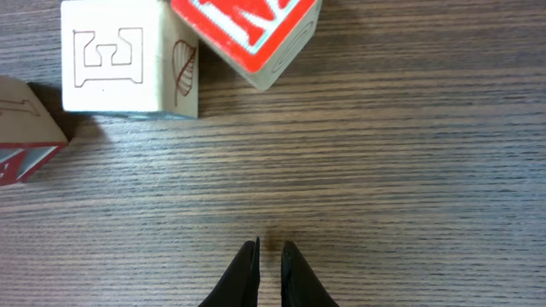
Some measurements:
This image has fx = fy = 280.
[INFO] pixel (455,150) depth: 100 mm
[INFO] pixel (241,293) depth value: 60 mm
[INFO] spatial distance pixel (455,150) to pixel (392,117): 26 mm
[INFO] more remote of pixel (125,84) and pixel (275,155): Pixel (275,155)
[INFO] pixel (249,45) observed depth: 72 mm
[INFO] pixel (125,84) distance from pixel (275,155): 54 mm
